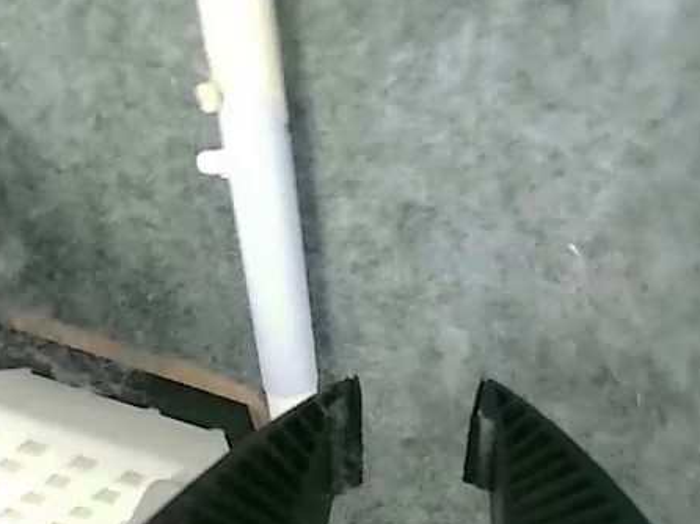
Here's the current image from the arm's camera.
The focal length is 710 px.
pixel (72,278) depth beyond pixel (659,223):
2 centimeters
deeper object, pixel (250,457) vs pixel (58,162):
Pixel (58,162)
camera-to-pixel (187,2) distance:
13 centimeters
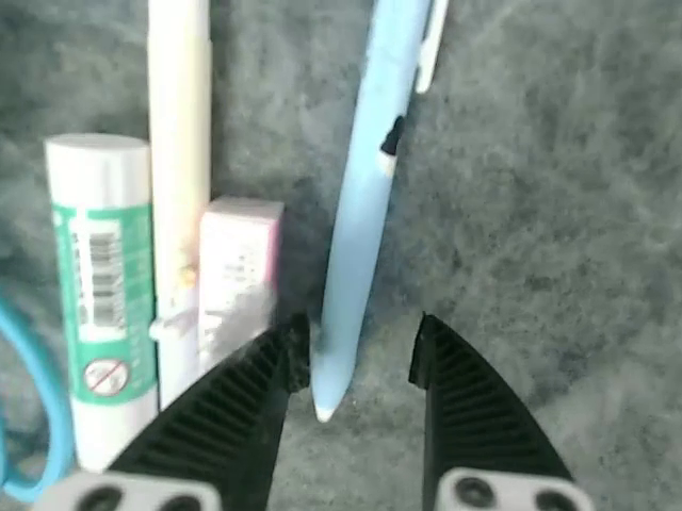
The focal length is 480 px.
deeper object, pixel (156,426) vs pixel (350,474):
Pixel (350,474)
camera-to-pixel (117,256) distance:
10 centimeters
